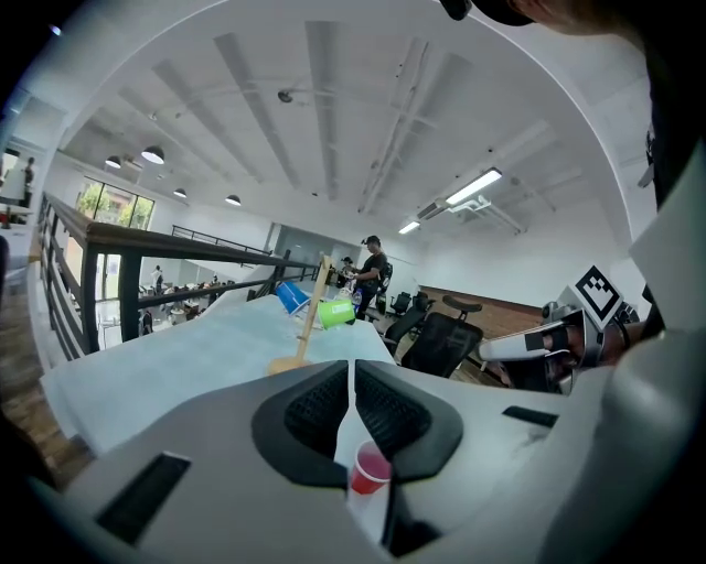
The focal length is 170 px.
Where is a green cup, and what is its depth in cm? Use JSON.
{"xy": [337, 312], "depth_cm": 39.3}
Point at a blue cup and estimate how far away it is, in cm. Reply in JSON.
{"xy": [292, 299], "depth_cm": 39.8}
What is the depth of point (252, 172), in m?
4.736
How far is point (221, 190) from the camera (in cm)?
507.2
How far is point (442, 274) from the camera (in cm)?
490.2
